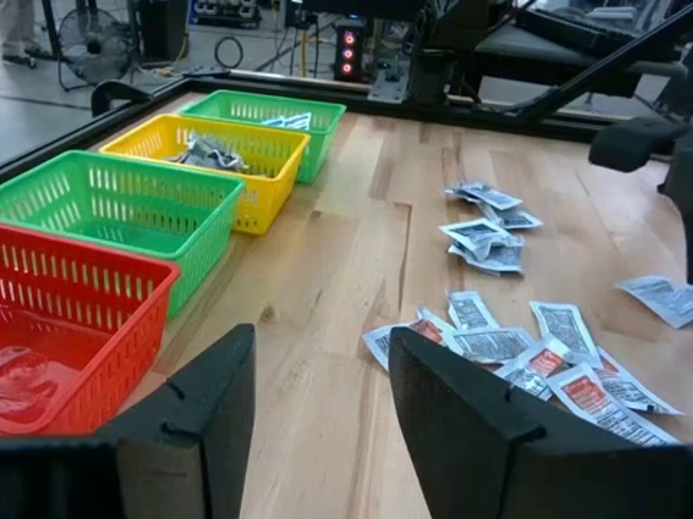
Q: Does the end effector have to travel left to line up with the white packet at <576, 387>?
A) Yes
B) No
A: B
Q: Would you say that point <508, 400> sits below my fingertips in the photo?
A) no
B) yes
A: B
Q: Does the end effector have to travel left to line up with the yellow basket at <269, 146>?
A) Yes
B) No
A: A
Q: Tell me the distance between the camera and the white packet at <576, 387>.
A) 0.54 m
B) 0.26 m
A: B
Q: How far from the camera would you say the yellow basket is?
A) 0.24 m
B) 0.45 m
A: B
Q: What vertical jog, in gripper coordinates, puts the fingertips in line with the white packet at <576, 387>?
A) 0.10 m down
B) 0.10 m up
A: A
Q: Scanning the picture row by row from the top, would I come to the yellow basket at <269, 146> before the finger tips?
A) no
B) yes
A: B
